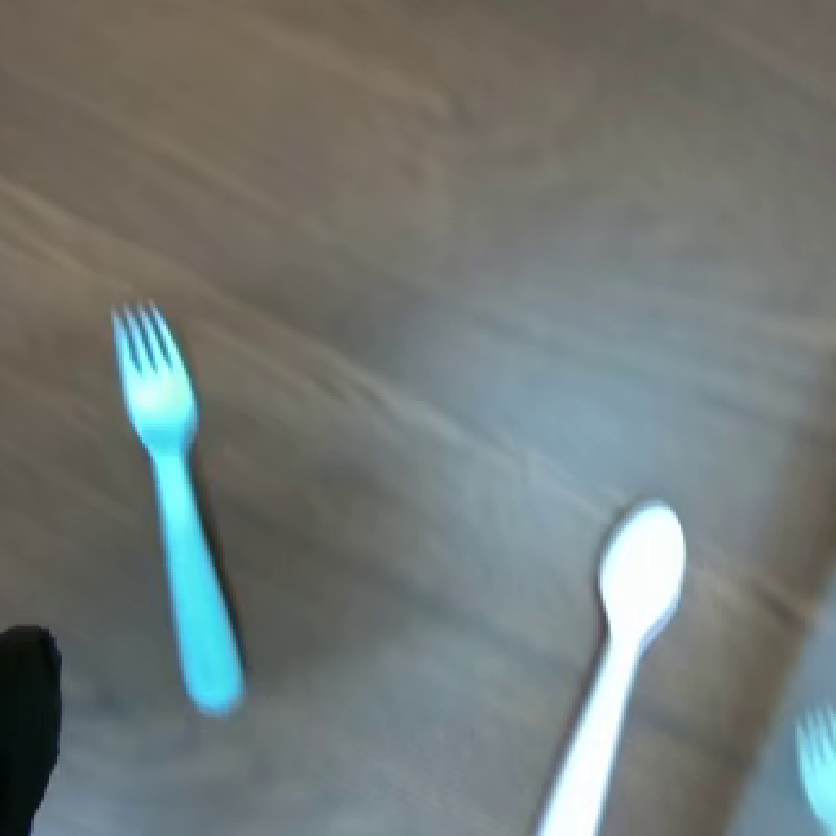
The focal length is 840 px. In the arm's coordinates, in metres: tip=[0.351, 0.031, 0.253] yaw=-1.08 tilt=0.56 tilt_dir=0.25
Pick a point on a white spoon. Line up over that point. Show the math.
White spoon: pixel (643, 565)
Where the gripper would land: (381, 507)
Offset right in the image: about 0.110 m
Offset up in the image: about -0.025 m
Image right, in the arm's axes = (cos(yaw), sin(yaw)) = (cos(-1.08), sin(-1.08)) = (0.471, -0.882)
Image up, in the arm's axes = (-sin(yaw), cos(yaw)) = (0.882, 0.471)
Move = offset right * image right + offset up * image up = 0.110 * (0.471, -0.882) + (-0.025) * (0.882, 0.471) = (0.030, -0.109) m
New position = tip + move = (0.351, 0.031) + (0.030, -0.109) = (0.381, -0.078) m
Length of the move = sqrt(0.030^2 + (-0.109)^2) = 0.113 m
Lined up to begin with (within 0.02 m)? 0.113 >= 0.02, so no
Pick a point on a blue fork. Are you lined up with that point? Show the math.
Blue fork: pixel (159, 394)
Where the gripper would land: (381, 507)
Offset right in the image: about -0.090 m
Offset up in the image: about 0.044 m
Image right, in the arm's axes = (cos(yaw), sin(yaw)) = (cos(-1.08), sin(-1.08)) = (0.471, -0.882)
Image up, in the arm's axes = (-sin(yaw), cos(yaw)) = (0.882, 0.471)
Move = offset right * image right + offset up * image up = -0.090 * (0.471, -0.882) + 0.044 * (0.882, 0.471) = (-0.004, 0.100) m
New position = tip + move = (0.351, 0.031) + (-0.004, 0.100) = (0.347, 0.131) m
Length of the move = sqrt((-0.004)^2 + 0.100^2) = 0.100 m
Lined up (within 0.02 m)? 0.100 >= 0.02, so no
